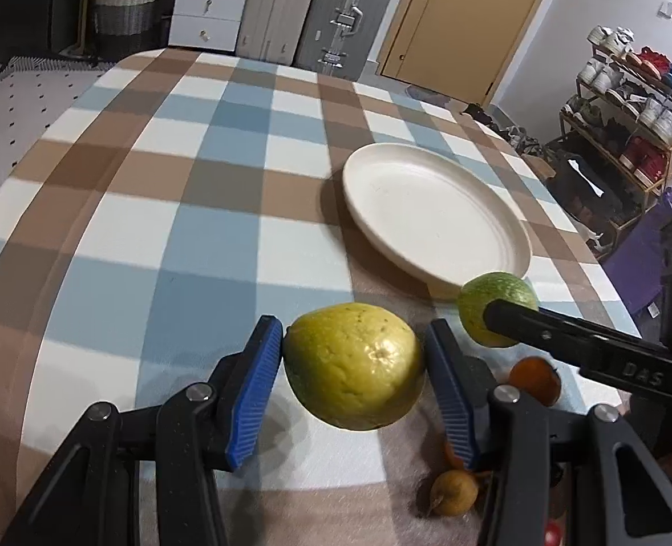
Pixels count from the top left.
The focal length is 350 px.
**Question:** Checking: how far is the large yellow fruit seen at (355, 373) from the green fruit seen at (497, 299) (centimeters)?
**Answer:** 12.3 cm

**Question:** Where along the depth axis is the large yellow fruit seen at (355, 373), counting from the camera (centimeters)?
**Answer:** 10.6 cm

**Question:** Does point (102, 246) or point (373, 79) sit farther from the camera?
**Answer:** point (373, 79)

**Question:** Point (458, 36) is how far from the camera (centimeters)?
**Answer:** 188.6 cm

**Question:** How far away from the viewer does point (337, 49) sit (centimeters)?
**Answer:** 146.2 cm

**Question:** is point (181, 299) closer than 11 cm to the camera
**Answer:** nope

